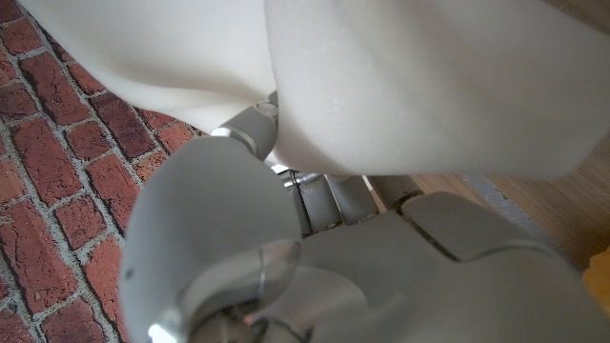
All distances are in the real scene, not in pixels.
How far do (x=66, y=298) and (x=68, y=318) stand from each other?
2.8cm

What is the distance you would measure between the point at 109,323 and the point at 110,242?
4.57 inches

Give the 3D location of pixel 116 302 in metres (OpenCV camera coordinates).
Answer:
(-0.292, 0.185, 0.339)

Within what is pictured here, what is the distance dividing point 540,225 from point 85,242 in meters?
0.626

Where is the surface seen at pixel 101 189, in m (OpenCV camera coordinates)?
(-0.371, 0.021, 0.397)

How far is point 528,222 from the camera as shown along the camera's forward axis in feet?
0.719

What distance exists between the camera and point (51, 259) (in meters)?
0.344

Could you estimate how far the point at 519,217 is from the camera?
0.730 ft

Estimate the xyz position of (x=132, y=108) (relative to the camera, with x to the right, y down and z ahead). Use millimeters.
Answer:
(-378, -142, 478)

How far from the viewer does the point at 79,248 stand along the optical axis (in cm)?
35.6

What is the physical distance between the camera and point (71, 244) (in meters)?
0.356

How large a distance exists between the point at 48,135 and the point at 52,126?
0.021 metres

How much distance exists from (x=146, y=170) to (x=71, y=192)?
0.119m

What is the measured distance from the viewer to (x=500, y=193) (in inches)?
8.84

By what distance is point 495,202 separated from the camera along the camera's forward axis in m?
0.233

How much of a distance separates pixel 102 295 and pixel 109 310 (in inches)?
0.95

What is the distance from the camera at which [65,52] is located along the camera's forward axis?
0.491 meters

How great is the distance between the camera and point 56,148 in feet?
1.345
